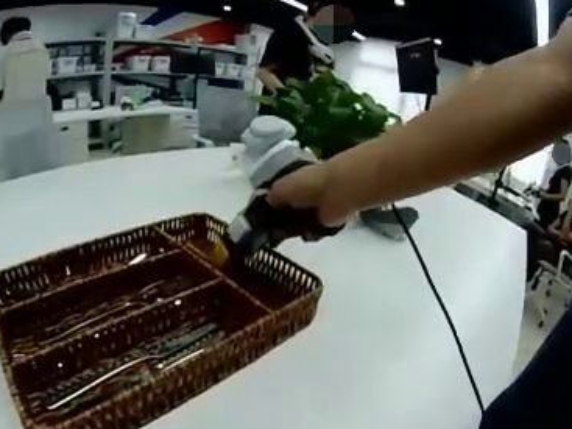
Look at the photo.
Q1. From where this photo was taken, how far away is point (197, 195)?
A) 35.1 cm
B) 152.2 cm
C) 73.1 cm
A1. C) 73.1 cm

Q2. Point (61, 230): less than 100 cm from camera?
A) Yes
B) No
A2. A) Yes

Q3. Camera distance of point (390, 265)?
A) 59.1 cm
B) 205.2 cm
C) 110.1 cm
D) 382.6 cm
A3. A) 59.1 cm

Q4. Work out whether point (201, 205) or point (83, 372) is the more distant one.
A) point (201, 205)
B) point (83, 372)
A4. A) point (201, 205)

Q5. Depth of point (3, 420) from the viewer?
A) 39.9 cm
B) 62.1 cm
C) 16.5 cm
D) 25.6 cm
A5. C) 16.5 cm

